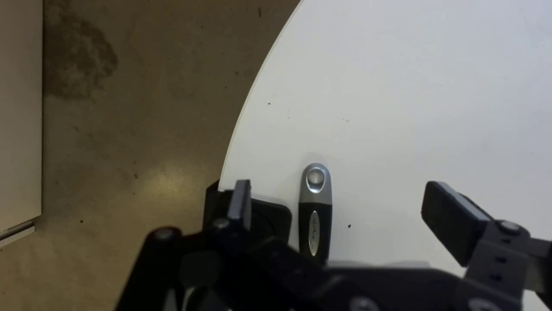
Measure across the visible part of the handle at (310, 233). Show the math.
Actual size ≈ 2.7 cm
Edges: (299, 233), (330, 233)
Size in the image = 330 - 299 = 31 px
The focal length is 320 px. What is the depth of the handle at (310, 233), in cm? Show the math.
Distance = focal length * actual size / size in the image = 320 * 2.7 / 31 = 27.9 cm
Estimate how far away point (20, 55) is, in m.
1.053
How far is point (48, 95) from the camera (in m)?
1.169
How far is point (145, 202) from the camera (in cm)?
117.3
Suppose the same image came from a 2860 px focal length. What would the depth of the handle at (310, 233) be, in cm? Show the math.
Distance = focal length * actual size / size in the image = 2860 * 2.7 / 31 = 249.1 cm
